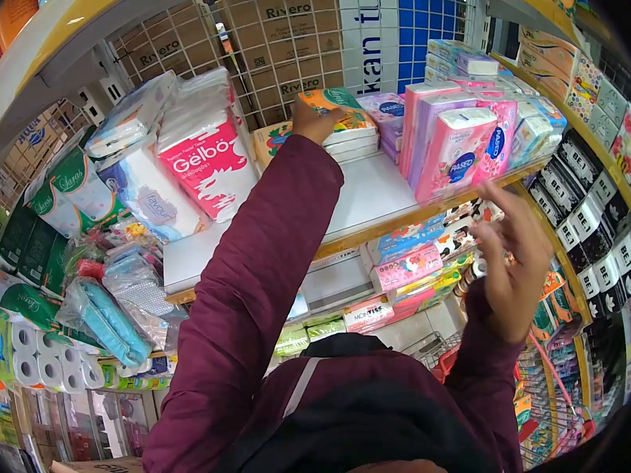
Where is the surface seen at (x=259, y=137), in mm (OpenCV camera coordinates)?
(-109, -198, 445)

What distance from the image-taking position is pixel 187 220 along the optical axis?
1.090 feet

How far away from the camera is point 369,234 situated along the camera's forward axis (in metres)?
0.351

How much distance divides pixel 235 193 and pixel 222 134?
0.102 meters

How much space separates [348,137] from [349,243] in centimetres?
17.1

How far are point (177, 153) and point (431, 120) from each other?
304 millimetres

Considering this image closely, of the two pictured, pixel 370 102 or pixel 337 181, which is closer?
pixel 337 181

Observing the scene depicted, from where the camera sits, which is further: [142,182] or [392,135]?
[392,135]

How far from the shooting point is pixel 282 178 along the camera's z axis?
28.0 cm

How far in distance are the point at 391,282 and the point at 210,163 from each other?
54.4 cm

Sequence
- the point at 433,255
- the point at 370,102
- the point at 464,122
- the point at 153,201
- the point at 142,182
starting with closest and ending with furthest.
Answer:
the point at 464,122, the point at 142,182, the point at 153,201, the point at 370,102, the point at 433,255

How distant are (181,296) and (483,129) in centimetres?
48.4

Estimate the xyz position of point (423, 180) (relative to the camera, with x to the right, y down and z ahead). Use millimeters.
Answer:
(158, -81, 322)

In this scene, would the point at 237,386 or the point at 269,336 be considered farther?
the point at 269,336

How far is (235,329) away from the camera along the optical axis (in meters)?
0.220

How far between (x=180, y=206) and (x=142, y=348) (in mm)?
467

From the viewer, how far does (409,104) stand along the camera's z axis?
0.273 meters

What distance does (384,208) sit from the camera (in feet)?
1.160

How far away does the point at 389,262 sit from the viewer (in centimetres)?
65.7

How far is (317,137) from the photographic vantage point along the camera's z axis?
0.304 meters

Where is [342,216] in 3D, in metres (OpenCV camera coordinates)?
(0.040, -0.029, 0.356)

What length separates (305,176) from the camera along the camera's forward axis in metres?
0.289

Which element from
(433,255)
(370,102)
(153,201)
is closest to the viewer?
(153,201)
